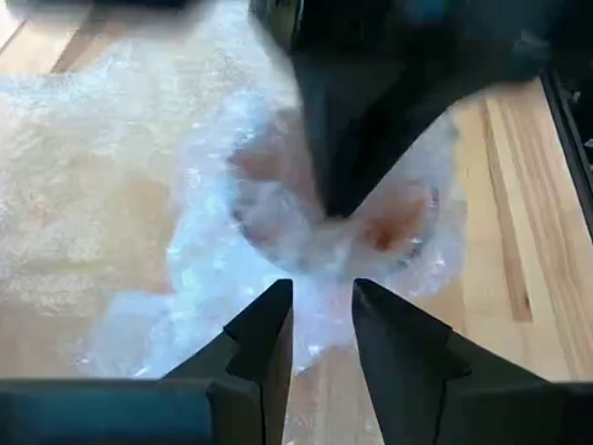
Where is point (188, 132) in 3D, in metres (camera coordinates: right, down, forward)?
(-0.083, -0.069, 0.307)

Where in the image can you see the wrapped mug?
(383,229)

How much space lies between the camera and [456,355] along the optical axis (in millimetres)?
65

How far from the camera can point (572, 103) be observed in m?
0.511

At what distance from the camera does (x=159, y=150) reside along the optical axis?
295mm

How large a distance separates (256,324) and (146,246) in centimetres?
20.0

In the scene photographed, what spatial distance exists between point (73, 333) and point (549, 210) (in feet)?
1.152

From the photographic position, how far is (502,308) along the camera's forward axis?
0.271 m

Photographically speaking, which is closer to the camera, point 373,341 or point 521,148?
point 373,341

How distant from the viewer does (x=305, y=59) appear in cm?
10.9

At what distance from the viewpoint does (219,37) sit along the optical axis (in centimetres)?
37.1

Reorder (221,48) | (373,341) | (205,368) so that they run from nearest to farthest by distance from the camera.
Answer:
1. (205,368)
2. (373,341)
3. (221,48)

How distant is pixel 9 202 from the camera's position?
0.256m

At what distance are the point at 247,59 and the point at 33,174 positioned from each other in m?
0.200

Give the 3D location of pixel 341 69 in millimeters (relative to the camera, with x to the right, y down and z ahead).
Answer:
(13, -43, 114)

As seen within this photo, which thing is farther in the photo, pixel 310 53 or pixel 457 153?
pixel 457 153

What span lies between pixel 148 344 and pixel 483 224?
249 millimetres

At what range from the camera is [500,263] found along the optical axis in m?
0.289
